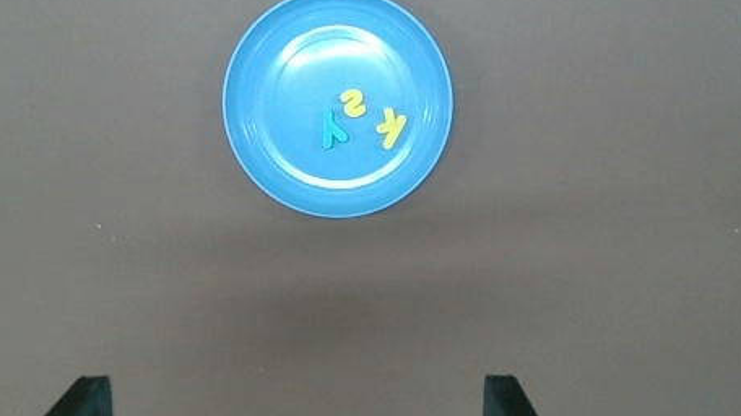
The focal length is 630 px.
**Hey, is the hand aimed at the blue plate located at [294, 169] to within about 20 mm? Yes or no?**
no

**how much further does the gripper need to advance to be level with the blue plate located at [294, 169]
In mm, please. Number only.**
401

